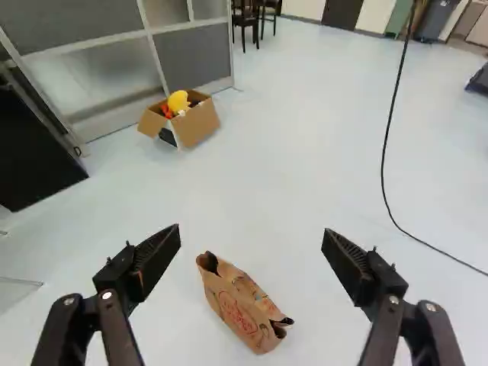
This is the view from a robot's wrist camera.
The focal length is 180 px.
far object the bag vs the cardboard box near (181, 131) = cardboard box
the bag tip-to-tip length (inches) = 14.3
